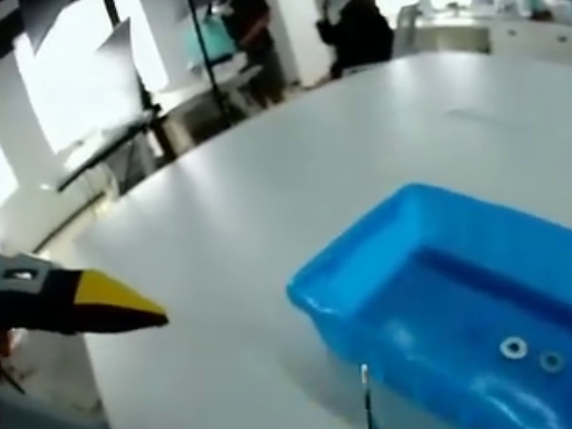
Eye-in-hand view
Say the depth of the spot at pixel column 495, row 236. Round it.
roughly 19 cm
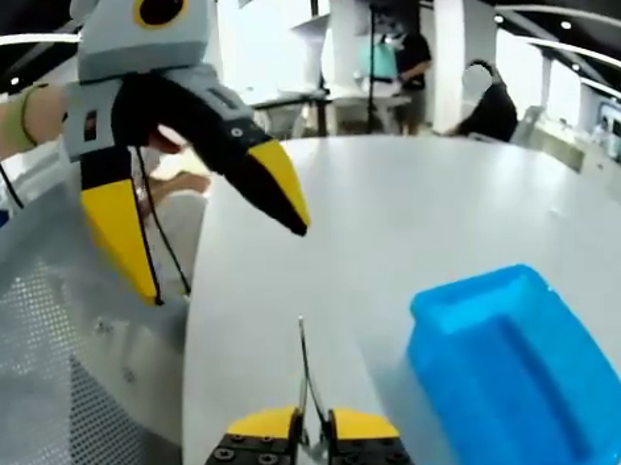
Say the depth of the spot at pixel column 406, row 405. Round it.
roughly 15 cm
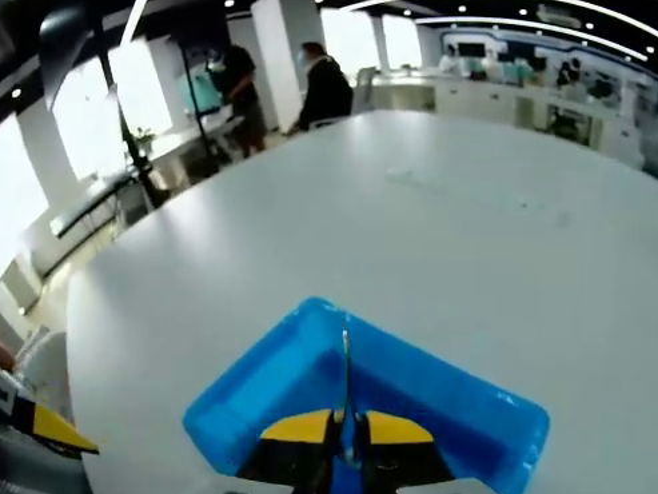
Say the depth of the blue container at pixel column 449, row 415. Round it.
roughly 14 cm
